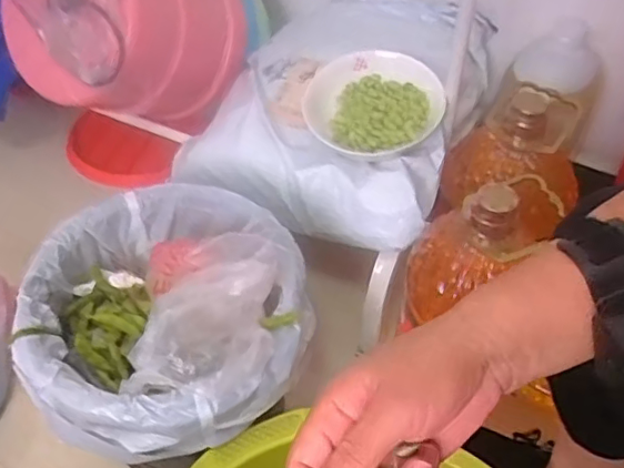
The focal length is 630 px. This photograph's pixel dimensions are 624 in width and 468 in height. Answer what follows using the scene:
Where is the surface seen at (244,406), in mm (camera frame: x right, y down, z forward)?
(-61, 156, 564)

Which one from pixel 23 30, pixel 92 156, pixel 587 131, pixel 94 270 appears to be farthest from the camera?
pixel 92 156

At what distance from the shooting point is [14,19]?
857 millimetres

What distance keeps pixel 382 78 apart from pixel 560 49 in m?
0.255

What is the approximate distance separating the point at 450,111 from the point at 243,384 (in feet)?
1.517

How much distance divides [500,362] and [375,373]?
66mm

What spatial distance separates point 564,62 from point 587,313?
674 mm

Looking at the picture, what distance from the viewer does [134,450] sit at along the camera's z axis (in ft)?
1.842

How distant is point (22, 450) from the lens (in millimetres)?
793

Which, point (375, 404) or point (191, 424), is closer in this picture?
point (375, 404)

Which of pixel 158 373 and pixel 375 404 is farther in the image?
pixel 158 373

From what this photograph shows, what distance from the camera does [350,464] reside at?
0.288 m

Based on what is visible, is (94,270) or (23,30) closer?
(94,270)

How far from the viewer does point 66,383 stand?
55.5cm

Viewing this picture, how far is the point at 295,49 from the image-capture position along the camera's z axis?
3.561ft

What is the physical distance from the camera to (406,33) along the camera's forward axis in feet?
3.267

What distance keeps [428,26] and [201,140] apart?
40.0 cm

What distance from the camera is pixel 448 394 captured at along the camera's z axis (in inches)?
11.54

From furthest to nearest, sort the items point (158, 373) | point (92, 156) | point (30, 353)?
point (92, 156)
point (30, 353)
point (158, 373)

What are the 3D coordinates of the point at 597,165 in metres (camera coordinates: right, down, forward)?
(0.490, -0.117, 1.073)

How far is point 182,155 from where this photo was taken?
90.1 centimetres

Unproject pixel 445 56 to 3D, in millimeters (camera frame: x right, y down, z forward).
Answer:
(198, -264, 927)

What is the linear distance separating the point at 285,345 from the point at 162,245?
17.6 centimetres
